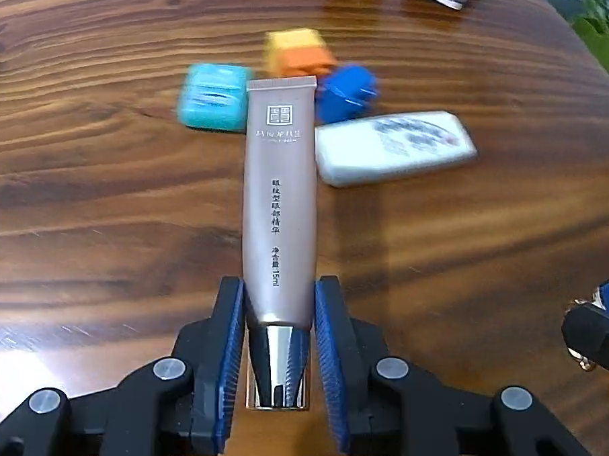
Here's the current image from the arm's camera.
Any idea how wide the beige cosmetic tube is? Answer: 0.022 m
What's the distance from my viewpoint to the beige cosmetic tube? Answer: 0.148 m
